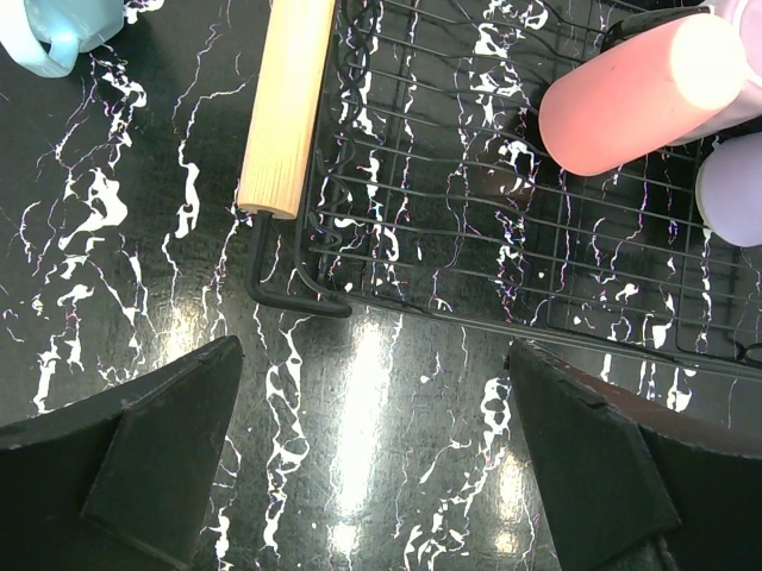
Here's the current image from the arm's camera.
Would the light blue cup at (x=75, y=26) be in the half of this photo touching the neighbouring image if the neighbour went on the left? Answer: yes
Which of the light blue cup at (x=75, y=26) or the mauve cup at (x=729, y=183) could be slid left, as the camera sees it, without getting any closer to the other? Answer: the light blue cup
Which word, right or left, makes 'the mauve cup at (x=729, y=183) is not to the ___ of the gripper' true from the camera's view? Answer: left
